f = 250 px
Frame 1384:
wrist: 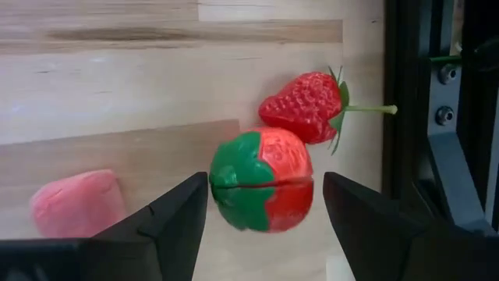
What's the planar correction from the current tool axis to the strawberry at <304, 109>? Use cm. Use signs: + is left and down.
-1.3, -3.1
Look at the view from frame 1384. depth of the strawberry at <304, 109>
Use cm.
10.3
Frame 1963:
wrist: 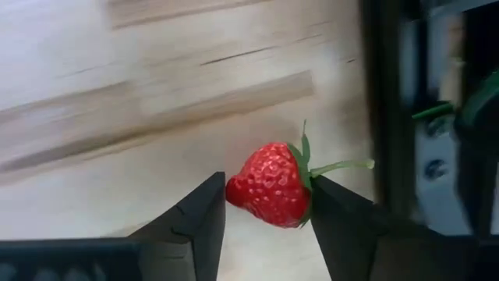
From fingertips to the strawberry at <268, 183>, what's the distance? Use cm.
1.4
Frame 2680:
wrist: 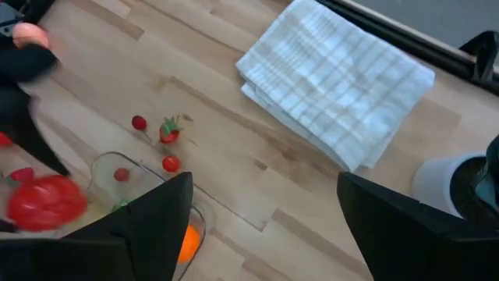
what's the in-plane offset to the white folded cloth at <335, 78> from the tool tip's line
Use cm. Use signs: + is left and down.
-12.2, -0.7
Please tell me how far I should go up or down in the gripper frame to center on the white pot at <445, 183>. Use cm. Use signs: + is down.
+9.8
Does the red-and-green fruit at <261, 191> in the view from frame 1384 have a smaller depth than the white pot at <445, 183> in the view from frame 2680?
yes
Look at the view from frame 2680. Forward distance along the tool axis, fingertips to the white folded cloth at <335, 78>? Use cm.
29.7
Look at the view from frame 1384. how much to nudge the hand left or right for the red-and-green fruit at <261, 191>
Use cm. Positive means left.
+0.6
